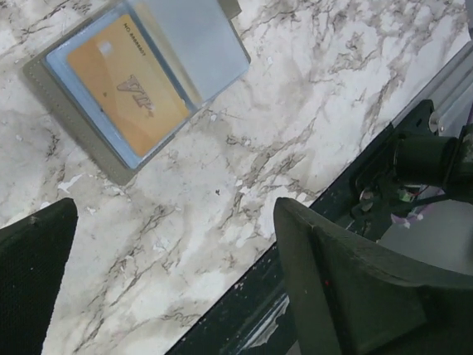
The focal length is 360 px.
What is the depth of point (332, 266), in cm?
9.0
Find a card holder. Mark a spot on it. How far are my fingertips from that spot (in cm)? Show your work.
Where the fingertips would meet: pixel (174, 205), depth ≈ 14.9 cm
Card holder: pixel (198, 27), depth ≈ 27.2 cm
Ahead = object depth - fingertip depth = 27.2 - 14.9 = 12.3 cm
Right of the fingertips ≈ 1.2 cm
Down from the fingertips ≈ -11.9 cm
Distance = √(ahead² + right² + down²) = √(12.3² + 1.2² + (-11.9)²) = 17.2 cm
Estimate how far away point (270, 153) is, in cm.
35.0
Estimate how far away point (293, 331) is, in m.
0.398
